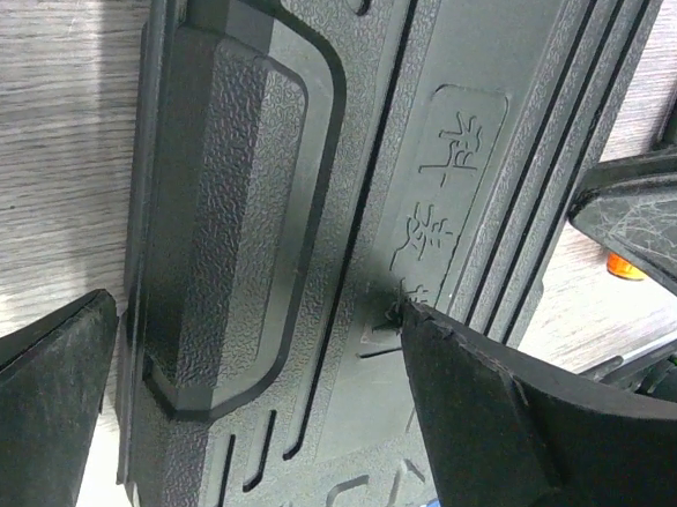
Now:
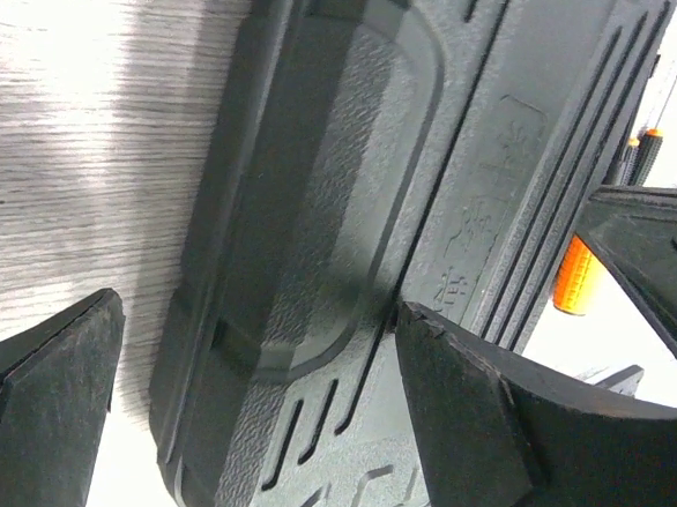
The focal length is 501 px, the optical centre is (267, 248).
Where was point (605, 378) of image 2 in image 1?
[673, 340]
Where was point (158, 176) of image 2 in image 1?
hidden
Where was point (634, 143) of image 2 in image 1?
out of view
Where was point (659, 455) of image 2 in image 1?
on the gripper
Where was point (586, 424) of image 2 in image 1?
on the gripper
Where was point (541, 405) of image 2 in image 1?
on the gripper
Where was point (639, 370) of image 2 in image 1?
out of view
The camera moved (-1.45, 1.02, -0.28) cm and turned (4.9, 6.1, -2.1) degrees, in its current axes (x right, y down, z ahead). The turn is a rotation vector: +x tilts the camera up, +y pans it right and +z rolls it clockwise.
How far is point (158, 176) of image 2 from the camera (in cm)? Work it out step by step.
In image 1: hidden, so can't triangulate
Depth ≈ 16.4 cm
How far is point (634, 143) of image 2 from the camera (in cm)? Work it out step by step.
In image 1: out of view, so can't triangulate
Depth ≈ 32.5 cm
